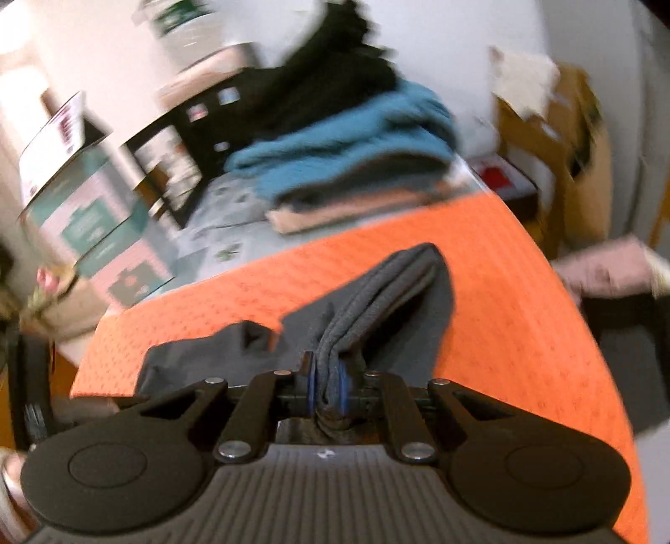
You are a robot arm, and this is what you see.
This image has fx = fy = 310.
farther target (the orange cloth @ 502,293, pixel 84,178) - Pixel 84,178
the cardboard box @ 573,138 depth - 0.53 m
depth reading for pixel 162,98 - 0.67 m
measured depth of pixel 287,193 - 0.40 m
